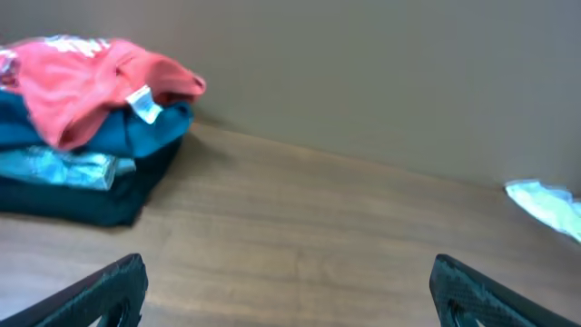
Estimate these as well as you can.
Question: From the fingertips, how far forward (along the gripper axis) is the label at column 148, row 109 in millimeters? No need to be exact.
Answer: Roughly 293 mm

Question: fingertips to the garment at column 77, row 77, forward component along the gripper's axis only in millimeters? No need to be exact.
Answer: Roughly 292 mm

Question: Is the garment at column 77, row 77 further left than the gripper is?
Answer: Yes

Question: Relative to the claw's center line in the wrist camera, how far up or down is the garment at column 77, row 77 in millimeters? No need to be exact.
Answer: 11 mm up

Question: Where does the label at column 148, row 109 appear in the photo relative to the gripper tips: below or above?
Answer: Above

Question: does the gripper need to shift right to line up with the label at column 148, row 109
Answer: No

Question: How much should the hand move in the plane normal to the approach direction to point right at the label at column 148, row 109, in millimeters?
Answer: 181 mm left / 29 mm down

